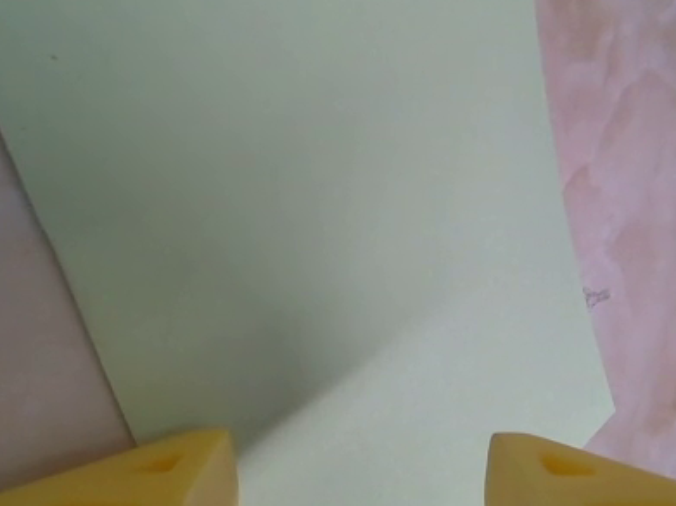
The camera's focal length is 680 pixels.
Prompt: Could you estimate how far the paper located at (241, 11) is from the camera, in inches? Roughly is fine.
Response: approx. 3 inches

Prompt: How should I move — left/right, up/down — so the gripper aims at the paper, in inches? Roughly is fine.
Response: 1 inch left, 2 inches up

